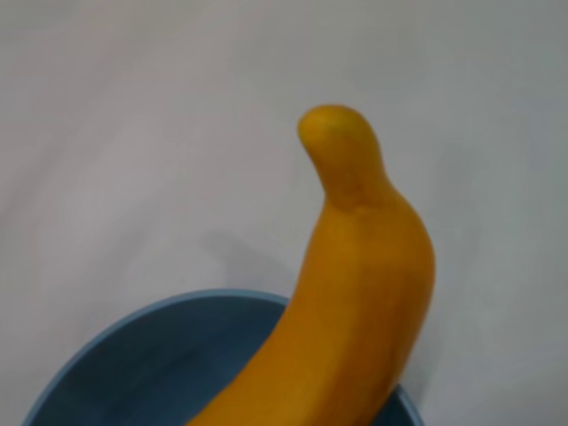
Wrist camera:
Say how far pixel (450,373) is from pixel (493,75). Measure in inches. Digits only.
6.3
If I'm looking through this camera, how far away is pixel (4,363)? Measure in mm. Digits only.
273
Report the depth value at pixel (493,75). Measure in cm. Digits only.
29.1
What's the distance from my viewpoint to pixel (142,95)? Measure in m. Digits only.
0.335
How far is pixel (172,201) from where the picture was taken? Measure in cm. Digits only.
29.6
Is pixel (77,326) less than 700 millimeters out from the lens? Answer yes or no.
yes
